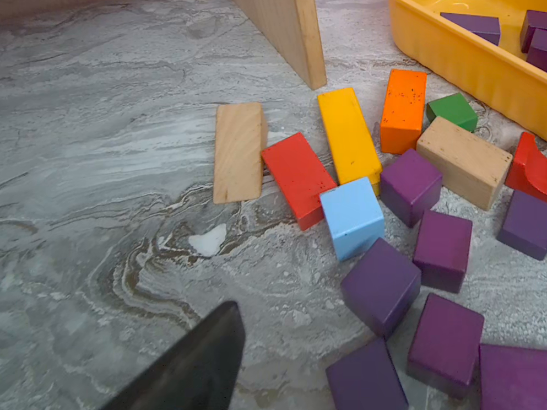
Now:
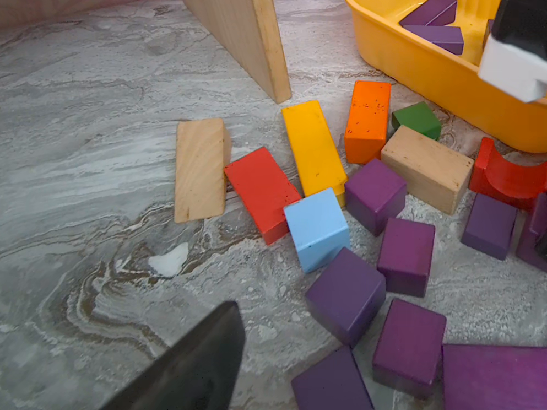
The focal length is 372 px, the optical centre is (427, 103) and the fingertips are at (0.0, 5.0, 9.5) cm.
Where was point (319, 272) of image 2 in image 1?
[354, 261]
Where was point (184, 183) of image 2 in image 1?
[223, 165]
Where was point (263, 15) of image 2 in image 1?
[301, 0]
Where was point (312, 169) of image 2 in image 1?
[346, 157]
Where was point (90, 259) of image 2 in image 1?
[134, 234]
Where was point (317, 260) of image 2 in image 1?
[352, 248]
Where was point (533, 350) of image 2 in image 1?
out of view
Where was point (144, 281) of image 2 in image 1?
[184, 259]
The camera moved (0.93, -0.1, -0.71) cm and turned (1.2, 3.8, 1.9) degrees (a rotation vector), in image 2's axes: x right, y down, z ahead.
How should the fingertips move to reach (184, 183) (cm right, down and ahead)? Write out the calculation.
Same point in image 1: (223, 165)
Lens distortion: small
Without the rotation = (223, 165) rotated by (-1.2, -3.8, -1.9) degrees = (191, 183)
Disparity in x = 191 - 184 = 7 px, too small to triangulate
Estimated depth ≈ 24.7 cm
Right of the camera ≈ -16.2 cm
Down from the camera ≈ 5.0 cm
Offset = (right, down, depth) - fingertips = (-16.2, 5.0, 24.7) - (0.0, 5.0, 9.5) = (-16.2, 0.0, 15.2) cm
Between the fingers? no
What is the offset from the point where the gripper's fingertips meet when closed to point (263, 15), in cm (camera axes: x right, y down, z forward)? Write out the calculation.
Same point in image 1: (301, 0)
Lens distortion: small
Without the rotation = (301, 0) rotated by (-1.2, -3.8, -1.9) degrees = (270, 11)
Disparity in x = 270 - 263 = 7 px, too small to triangulate
Estimated depth ≈ 26.5 cm
Right of the camera ≈ -11.7 cm
Down from the camera ≈ -5.9 cm
Offset = (right, down, depth) - fingertips = (-11.7, -5.9, 26.5) - (0.0, 5.0, 9.5) = (-11.7, -10.9, 17.0) cm
Between the fingers? no
